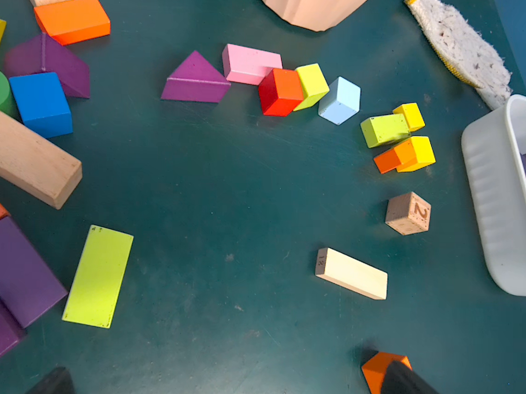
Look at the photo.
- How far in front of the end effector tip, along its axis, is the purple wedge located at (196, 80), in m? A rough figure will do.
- 0.21 meters.
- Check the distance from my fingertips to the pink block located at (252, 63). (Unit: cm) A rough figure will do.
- 27 centimeters.
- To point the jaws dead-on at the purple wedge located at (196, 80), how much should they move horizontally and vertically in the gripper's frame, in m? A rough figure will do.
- Move 0.02 meters left and 0.05 meters up.
